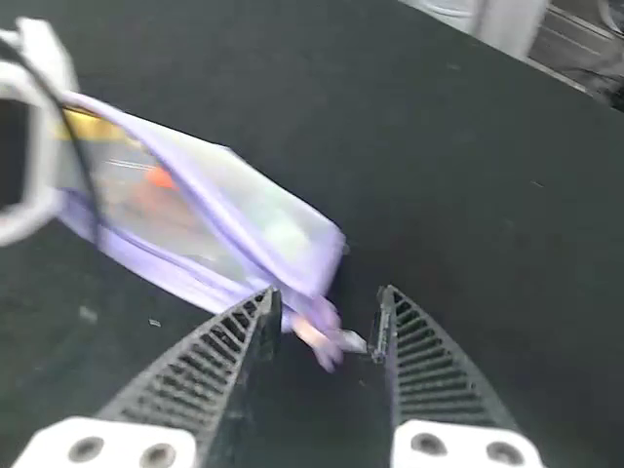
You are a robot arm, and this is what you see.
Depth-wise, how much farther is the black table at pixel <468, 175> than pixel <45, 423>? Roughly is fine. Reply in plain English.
Relative to pixel <45, 423>, the black table at pixel <468, 175> is further back by 3 inches.
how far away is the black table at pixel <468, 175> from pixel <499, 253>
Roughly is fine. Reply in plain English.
Going straight from pixel <499, 253> to the black table at pixel <468, 175> covers 3 inches.
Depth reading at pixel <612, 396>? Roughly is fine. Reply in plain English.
The distance from the camera to pixel <612, 396> is 13 inches.
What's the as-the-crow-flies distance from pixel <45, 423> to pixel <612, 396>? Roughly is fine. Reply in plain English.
The segment joining pixel <45, 423> and pixel <612, 396> has a length of 16 inches.
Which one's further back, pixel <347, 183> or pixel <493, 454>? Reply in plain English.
In this photo, of pixel <347, 183> and pixel <493, 454>, the more distant one is pixel <347, 183>.
